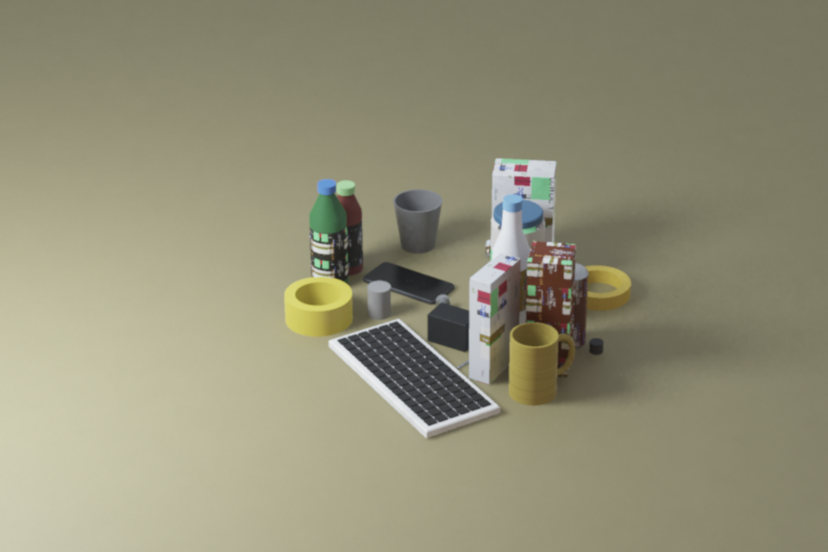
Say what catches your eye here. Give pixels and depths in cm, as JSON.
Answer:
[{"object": "cylinder", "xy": [379, 300], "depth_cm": 334.1}]

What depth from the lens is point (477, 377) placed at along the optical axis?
3.195 metres

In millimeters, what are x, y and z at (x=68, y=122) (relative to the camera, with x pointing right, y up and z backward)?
(-672, 299, -4009)

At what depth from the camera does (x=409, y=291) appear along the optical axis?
134.67 inches

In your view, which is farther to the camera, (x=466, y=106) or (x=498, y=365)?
(x=466, y=106)

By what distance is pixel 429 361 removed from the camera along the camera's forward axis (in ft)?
10.572

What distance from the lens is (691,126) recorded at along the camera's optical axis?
397.7cm

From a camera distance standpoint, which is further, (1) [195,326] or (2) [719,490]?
(1) [195,326]

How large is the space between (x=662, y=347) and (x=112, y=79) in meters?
1.442

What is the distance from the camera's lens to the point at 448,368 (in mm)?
3199

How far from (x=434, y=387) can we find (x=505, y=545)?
1.262 feet

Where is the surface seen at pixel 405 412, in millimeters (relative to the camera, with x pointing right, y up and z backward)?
(-12, -206, -3102)

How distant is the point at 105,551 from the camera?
2832 mm

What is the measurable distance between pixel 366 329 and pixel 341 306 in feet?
0.180

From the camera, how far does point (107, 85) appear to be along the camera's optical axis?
4154 millimetres

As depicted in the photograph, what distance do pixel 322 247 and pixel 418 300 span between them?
0.596 ft

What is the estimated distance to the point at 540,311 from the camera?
10.353 ft

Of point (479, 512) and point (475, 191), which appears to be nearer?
point (479, 512)
